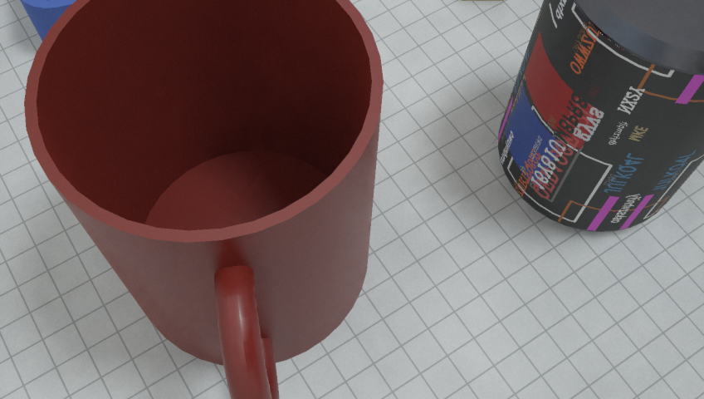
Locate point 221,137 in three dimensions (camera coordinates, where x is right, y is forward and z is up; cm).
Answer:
(-5.1, 29.5, 2.4)

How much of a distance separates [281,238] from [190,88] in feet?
0.331

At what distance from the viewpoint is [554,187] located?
0.278 metres

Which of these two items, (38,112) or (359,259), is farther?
(359,259)

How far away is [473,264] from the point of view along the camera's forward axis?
29.1 cm

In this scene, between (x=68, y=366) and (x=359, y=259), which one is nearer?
(x=359, y=259)

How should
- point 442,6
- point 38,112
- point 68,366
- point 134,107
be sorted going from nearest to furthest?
point 38,112, point 134,107, point 68,366, point 442,6

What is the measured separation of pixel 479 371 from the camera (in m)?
0.272

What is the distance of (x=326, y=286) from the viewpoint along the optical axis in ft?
0.761

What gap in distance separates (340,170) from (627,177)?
121mm

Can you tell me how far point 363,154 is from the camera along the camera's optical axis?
18.5 cm

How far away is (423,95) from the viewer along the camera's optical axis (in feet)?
1.072

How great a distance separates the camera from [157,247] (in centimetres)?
17.7

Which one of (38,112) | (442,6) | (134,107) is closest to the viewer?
(38,112)

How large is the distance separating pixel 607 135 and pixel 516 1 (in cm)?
13.4

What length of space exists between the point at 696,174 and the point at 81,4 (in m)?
0.244

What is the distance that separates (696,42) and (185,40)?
0.151 metres

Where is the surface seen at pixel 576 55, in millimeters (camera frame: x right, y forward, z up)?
(67, 224, 43)

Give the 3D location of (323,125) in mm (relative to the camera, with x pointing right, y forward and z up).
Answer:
(-10, 271, 27)

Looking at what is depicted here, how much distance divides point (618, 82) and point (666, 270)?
10.5 centimetres

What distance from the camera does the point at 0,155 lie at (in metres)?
0.310

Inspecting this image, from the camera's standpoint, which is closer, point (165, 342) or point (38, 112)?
point (38, 112)

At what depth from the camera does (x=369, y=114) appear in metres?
0.189
